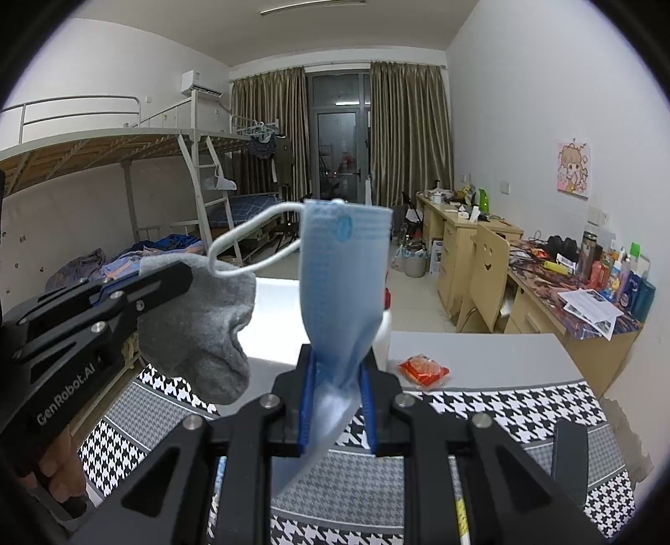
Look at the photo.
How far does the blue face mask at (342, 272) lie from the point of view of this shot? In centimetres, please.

It's 8.6 cm away.

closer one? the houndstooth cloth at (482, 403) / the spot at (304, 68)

the houndstooth cloth at (482, 403)

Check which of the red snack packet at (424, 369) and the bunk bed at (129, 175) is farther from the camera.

The bunk bed is further.

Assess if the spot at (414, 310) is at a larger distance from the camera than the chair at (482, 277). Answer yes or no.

yes

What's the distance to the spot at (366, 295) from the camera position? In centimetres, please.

Its depth is about 9.2 cm.

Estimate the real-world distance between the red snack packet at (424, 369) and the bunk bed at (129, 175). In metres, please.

Estimated: 2.857 m.

